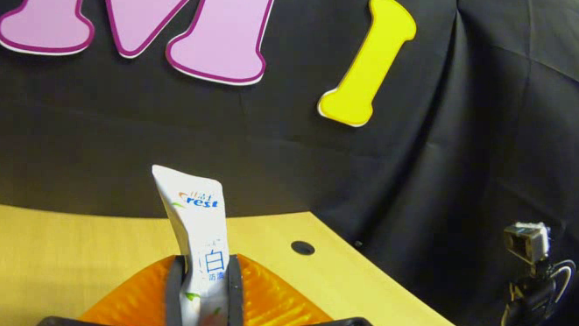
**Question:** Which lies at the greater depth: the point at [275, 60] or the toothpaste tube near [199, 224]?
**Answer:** the point at [275, 60]

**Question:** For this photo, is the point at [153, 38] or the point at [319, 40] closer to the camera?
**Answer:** the point at [153, 38]

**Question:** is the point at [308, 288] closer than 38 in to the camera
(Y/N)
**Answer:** Y

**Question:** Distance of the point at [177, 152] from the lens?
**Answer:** 15.5 in

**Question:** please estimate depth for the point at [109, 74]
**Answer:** 10.6 in

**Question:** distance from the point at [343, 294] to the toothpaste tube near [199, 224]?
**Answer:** 17.4 in

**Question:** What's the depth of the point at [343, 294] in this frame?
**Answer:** 18.4 in

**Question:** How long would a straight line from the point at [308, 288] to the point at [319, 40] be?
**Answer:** 18.5 in

